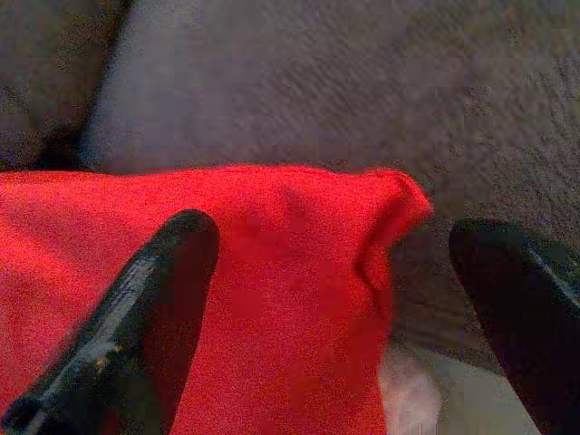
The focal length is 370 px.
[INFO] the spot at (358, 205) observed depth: 10.6 cm.
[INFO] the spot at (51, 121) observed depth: 20.6 cm.
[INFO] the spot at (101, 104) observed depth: 21.1 cm.
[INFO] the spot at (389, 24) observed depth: 12.6 cm.
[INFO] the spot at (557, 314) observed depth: 6.6 cm.
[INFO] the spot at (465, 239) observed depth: 9.3 cm.
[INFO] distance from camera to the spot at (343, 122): 12.9 cm.
